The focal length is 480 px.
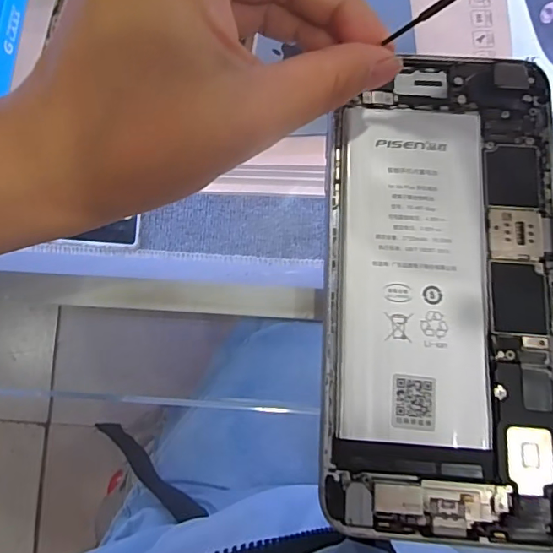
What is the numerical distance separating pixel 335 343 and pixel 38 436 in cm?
105.7

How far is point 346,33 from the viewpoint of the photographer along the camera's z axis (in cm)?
13.6

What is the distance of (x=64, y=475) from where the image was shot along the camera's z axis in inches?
40.55

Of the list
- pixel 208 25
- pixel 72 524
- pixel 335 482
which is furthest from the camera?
pixel 72 524

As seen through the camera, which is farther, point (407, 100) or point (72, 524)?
point (72, 524)

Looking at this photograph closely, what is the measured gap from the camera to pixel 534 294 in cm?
17.3

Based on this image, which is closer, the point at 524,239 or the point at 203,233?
the point at 524,239

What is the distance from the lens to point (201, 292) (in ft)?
0.576

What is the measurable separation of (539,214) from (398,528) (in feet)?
0.364

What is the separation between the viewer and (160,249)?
0.435 meters

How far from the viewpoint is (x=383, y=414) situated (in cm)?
16.5

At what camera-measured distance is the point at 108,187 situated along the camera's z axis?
0.114 metres

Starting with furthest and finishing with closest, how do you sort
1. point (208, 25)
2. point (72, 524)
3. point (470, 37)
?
point (72, 524) > point (470, 37) > point (208, 25)

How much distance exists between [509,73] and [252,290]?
0.395 feet

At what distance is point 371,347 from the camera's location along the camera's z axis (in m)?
0.166

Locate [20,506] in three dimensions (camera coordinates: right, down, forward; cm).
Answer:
(-53.7, 47.0, 103.3)

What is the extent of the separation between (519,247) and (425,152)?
0.145 ft

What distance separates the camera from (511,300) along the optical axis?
0.171 m

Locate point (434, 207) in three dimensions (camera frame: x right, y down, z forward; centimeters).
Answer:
(5.3, -2.5, 17.0)

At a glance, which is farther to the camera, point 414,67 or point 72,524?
point 72,524

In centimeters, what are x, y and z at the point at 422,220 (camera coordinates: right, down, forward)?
(4.9, -2.0, 16.9)

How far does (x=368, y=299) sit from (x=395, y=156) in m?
0.051
